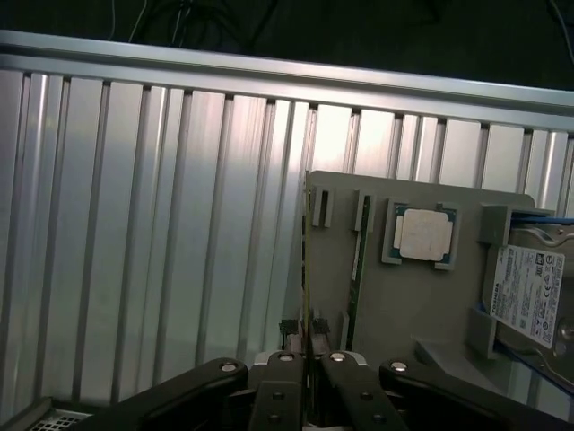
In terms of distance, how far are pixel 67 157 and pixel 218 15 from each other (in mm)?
1026

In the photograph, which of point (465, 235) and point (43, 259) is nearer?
point (465, 235)

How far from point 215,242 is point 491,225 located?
247 millimetres

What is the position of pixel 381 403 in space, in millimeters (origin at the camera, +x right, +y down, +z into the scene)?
(22, 42, 81)

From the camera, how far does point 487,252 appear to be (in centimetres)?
31.9

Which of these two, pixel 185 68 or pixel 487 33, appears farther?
pixel 487 33

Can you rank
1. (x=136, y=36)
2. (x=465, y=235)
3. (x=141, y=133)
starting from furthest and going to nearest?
1. (x=136, y=36)
2. (x=141, y=133)
3. (x=465, y=235)

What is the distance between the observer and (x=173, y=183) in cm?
33.9

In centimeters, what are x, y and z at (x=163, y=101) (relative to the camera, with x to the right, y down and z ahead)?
(-11.7, -11.4, 33.7)

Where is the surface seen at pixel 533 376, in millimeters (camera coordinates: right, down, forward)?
(234, 148, 331)

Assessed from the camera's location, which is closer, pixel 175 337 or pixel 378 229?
pixel 378 229

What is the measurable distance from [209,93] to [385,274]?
0.235 meters

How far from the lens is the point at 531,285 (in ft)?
0.818

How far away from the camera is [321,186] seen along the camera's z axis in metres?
0.304

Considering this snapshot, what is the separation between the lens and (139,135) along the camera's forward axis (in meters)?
0.340

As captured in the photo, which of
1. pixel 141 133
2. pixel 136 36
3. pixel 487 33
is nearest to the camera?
pixel 141 133

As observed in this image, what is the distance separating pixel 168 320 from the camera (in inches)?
13.46

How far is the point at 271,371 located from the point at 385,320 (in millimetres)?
248

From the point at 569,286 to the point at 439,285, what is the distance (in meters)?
0.112

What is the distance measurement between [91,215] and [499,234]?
37.1cm

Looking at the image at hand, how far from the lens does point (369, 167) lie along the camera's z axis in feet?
1.081

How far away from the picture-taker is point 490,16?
111.9cm

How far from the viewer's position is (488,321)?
0.289 m
